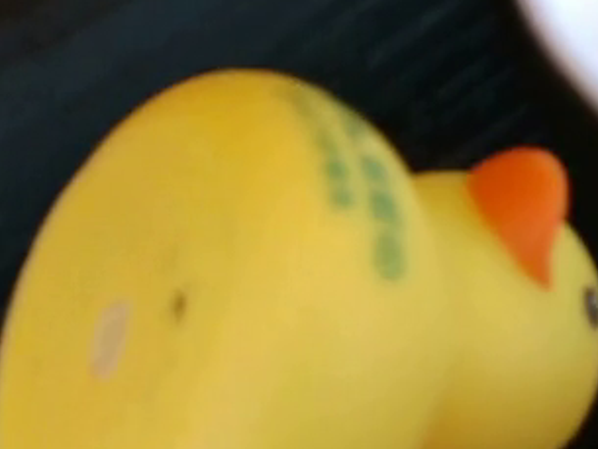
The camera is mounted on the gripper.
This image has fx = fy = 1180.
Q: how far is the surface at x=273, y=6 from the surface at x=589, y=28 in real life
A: approx 35 mm
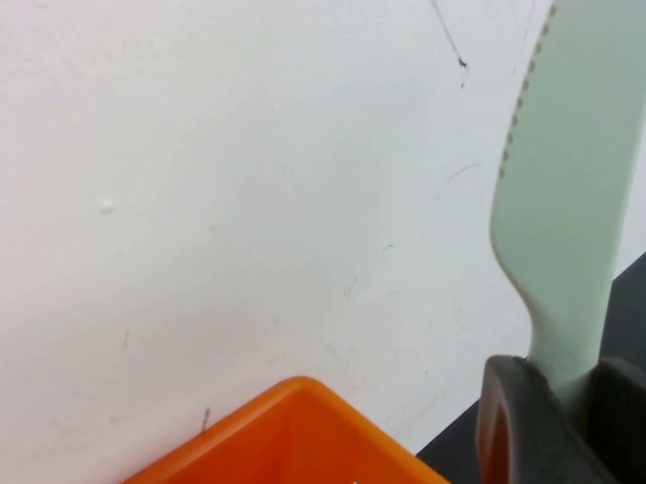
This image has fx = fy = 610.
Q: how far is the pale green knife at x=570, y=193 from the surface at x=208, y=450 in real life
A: approx 138 mm
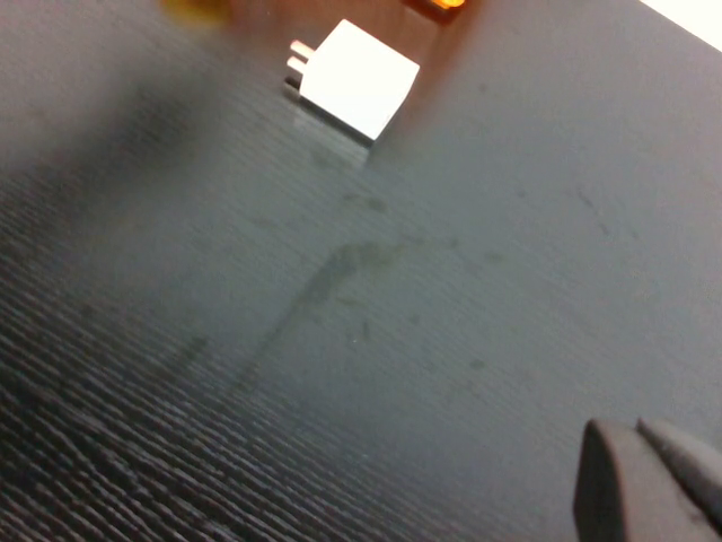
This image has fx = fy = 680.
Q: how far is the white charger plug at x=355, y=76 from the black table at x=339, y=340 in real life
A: approx 156 mm
